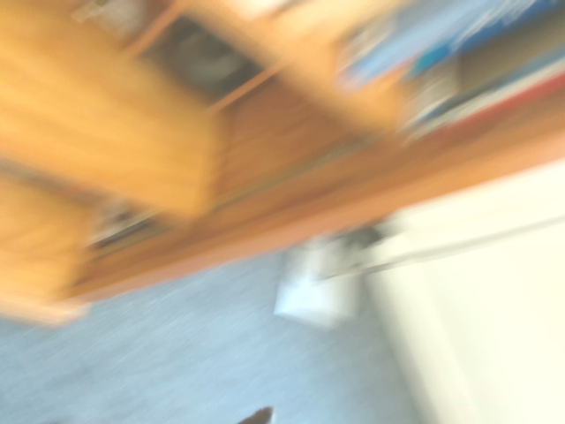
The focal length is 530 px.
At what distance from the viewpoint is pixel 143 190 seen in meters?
0.624

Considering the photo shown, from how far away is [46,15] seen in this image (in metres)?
0.586

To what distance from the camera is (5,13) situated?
1.832 ft

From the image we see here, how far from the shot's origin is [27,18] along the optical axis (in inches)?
22.54

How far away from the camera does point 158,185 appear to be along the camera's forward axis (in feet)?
2.090

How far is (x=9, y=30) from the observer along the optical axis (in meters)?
0.558

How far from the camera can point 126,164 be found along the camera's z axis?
2.013 ft

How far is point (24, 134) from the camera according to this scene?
0.548 m

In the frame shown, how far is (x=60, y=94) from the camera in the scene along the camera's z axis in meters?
0.581
